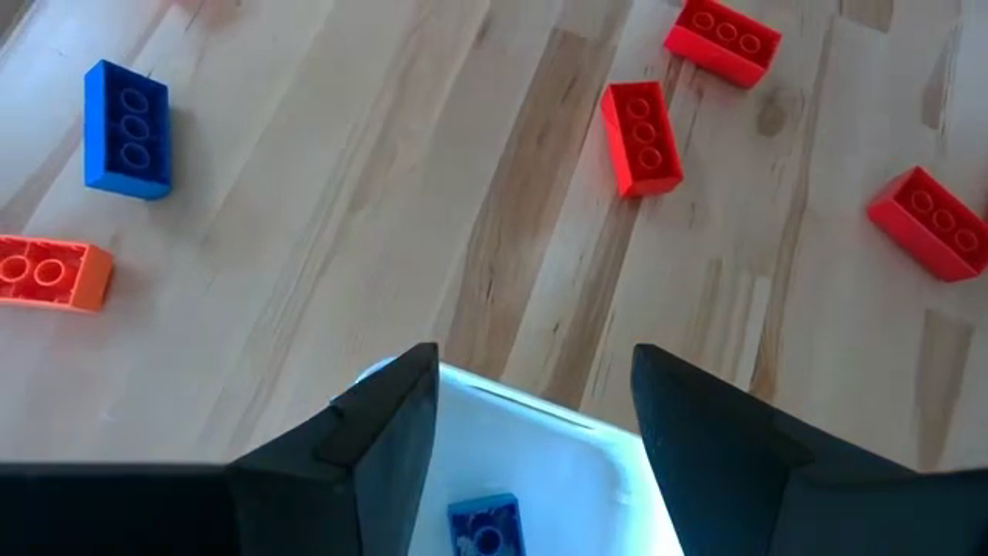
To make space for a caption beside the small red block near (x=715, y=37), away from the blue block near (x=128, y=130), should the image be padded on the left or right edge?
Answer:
Right
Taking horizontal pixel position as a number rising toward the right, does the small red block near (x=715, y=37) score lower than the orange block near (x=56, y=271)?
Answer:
No
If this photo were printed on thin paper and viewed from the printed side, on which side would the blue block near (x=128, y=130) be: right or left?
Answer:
Left
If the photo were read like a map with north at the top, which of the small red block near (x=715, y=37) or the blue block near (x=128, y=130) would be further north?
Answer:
The small red block
